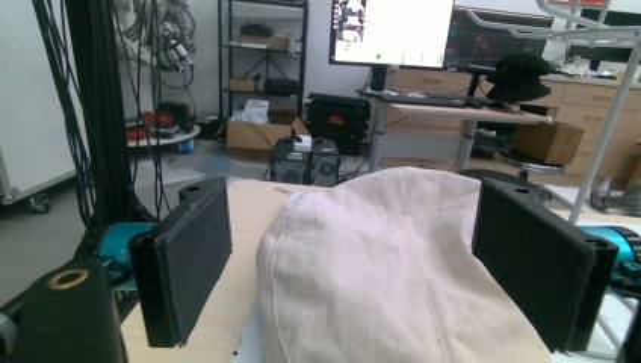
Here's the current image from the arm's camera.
Question: Let me know the depth of the surface at <40, 251>. (Unit: feet)
Answer: 4.3 ft.

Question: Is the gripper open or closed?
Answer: The gripper is open.

Question: What's the camera depth reading for the surface at <353, 138>? (Unit: feet)
Answer: 9.5 ft.

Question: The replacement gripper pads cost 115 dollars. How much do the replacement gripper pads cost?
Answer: 115 dollars

Question: distance camera the cap located at <393, 256>
(Unit: feet)
Answer: 0.8 ft.

Question: Which is the far one, the surface at <460, 80> or the surface at <283, 227>?
Answer: The surface at <460, 80>.

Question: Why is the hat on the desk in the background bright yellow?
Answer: It isn't yellow; it's black.

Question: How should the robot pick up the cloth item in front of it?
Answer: Gently pinch the fabric and lift

